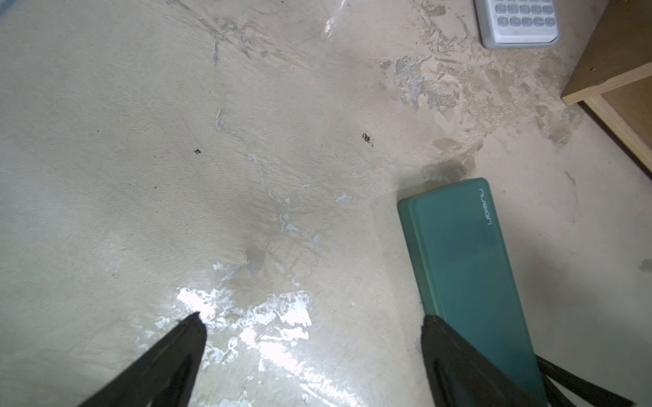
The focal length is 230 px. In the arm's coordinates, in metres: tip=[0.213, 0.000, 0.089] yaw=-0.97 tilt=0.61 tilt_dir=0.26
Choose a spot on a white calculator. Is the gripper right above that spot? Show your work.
White calculator: at (517, 23)
Where the gripper would land: (292, 280)
Offset right in the picture ≈ 0.203 m
Offset up in the picture ≈ 0.211 m
Picture right, in the arm's axes = (cos(yaw), sin(yaw)) = (cos(-0.97), sin(-0.97)) = (0.565, -0.825)
Picture up, in the arm's axes = (-sin(yaw), cos(yaw)) = (0.825, 0.565)
Move = offset right × picture right + offset up × picture up = 0.203 × (0.565, -0.825) + 0.211 × (0.825, 0.565) = (0.289, -0.048) m
Goal = tip + move = (0.213, 0.000) + (0.289, -0.048) = (0.502, -0.048) m
Distance to move = √(0.289² + (-0.048)²) = 0.293 m
Lined up (within 0.02 m)? 0.293 ≥ 0.02, so no
